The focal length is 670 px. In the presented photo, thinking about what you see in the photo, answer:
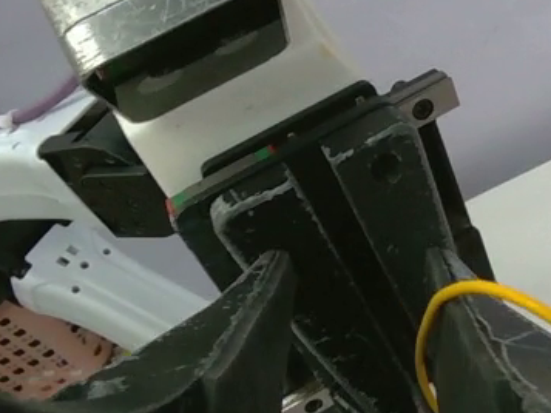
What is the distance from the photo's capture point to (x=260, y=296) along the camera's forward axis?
0.114 m

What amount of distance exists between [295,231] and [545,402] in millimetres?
96

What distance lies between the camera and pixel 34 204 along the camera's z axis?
0.385m

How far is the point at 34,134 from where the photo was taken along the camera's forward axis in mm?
352

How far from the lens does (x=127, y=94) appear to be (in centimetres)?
14.8

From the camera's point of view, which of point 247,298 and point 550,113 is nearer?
point 247,298

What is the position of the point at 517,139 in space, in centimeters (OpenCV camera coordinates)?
(27.8, -7.7, 73.5)

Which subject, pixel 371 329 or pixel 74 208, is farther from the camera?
pixel 74 208

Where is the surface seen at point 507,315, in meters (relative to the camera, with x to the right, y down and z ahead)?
(0.036, 0.017, 0.100)

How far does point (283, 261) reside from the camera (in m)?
0.135

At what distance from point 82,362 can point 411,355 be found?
76.1cm

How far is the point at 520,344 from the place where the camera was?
0.285 ft

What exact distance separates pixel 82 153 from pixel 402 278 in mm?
180

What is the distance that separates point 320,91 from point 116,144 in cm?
14.0

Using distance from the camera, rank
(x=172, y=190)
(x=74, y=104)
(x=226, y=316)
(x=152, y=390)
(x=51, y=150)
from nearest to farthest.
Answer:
1. (x=152, y=390)
2. (x=226, y=316)
3. (x=172, y=190)
4. (x=51, y=150)
5. (x=74, y=104)

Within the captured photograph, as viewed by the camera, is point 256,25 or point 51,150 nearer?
point 256,25

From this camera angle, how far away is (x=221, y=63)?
0.154 m

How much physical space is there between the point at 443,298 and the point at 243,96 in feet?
0.256

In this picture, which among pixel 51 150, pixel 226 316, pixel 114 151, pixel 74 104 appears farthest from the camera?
pixel 74 104

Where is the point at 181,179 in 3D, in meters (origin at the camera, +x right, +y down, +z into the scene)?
(-0.023, -0.007, 0.175)

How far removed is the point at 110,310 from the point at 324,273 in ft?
1.133

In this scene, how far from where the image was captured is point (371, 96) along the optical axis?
17.1 cm

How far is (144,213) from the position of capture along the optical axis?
292 millimetres
